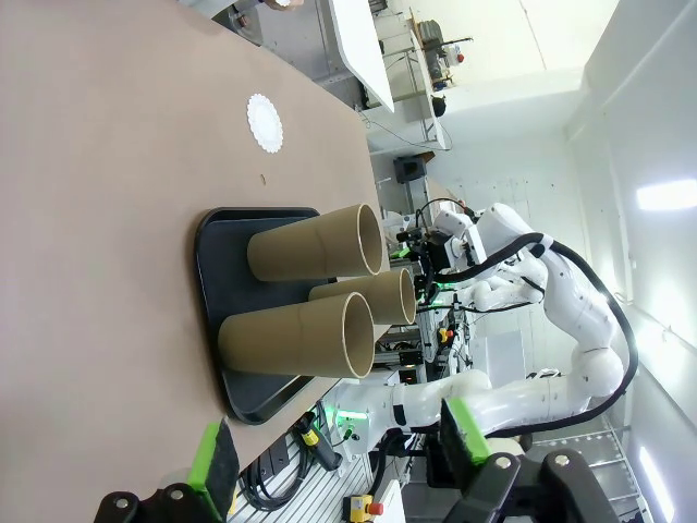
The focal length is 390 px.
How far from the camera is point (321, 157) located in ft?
2.542

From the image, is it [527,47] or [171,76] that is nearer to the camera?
[171,76]

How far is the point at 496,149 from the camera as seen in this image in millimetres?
3557

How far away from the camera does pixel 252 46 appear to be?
1.792ft

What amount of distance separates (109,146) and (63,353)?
0.610ft

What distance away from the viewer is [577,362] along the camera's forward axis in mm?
752

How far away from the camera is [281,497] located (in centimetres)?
72.7

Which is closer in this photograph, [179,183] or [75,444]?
[75,444]

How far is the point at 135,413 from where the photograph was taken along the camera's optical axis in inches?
12.09

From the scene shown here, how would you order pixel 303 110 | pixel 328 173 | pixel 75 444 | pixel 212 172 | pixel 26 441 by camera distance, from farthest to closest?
pixel 328 173 > pixel 303 110 > pixel 212 172 > pixel 75 444 > pixel 26 441

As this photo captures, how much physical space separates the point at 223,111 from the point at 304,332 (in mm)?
310

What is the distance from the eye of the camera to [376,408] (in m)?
0.895

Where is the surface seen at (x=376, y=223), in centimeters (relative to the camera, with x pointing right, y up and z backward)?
(4.4, 5.8, -49.5)

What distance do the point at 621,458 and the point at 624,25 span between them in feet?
11.124

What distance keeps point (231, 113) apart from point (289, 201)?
18.1 centimetres

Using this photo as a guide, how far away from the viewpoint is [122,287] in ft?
1.034

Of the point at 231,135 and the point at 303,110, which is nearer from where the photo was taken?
the point at 231,135

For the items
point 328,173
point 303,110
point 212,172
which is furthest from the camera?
point 328,173

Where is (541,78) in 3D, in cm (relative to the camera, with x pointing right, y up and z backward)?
(175.0, 166.6, -286.2)

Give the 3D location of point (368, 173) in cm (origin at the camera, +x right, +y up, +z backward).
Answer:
(7.6, 26.7, -107.3)

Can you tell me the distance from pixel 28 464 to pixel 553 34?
533.5 cm

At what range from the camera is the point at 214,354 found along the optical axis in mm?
415

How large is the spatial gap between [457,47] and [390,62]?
3.229 ft
